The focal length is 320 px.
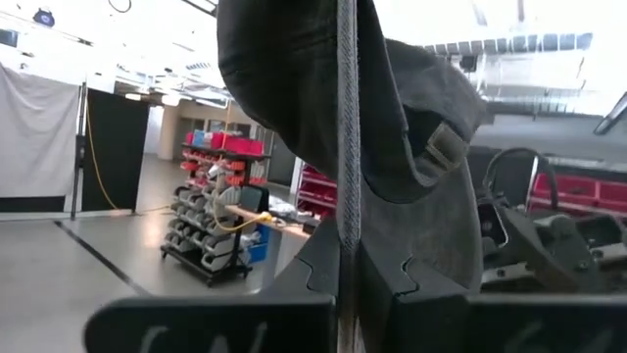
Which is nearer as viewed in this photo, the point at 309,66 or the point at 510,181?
the point at 309,66

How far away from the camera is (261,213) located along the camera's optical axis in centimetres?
264.9

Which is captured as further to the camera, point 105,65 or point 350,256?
point 105,65

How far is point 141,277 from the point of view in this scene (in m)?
2.845

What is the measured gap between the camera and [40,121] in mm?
3527

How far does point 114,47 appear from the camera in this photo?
4538 millimetres

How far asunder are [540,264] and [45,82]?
15.642ft

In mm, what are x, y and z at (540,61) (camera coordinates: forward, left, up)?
(3666, -2622, 1381)

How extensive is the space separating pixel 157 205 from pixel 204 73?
238.1 centimetres

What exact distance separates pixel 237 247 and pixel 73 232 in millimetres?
1960

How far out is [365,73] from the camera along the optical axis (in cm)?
12.2

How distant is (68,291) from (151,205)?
8.384ft

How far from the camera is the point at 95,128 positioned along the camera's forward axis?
388.4cm

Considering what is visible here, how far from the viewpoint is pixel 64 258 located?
2.894 m

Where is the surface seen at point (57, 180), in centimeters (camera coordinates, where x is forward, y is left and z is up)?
(371.8, 306.7, -1.7)

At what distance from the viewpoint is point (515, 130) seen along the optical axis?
14.495ft

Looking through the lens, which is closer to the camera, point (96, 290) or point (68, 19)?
point (96, 290)

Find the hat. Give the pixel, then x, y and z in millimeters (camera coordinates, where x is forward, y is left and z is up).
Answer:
[345, 196], at (96, -9, -5)
